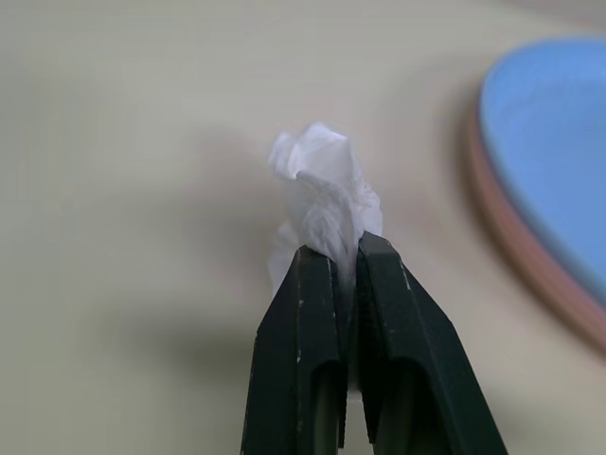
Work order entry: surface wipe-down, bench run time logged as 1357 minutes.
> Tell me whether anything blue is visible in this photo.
Yes, there is a blue rounded object at the right edge.
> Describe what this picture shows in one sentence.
A dark two-fingered gripper is at a crumpled white wad above a pale surface, with a blue rounded object over a pinkish one at the right.
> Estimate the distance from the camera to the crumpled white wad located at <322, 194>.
It's roughly 8.5 cm from the lens.
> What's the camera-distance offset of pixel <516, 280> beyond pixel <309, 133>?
My estimate is 3.0 cm.
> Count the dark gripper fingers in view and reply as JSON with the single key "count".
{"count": 2}
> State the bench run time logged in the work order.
The logged bench run time is 1357 minutes.
